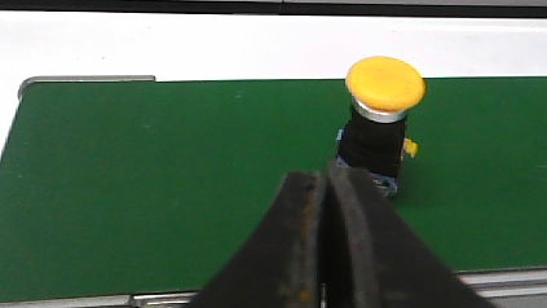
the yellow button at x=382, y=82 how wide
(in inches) 1.5 in.
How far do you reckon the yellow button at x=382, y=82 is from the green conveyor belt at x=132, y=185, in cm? 14.2 cm.
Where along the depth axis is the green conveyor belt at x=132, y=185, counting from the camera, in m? 0.335 m.
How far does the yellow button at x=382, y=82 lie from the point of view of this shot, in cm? 31.1 cm.
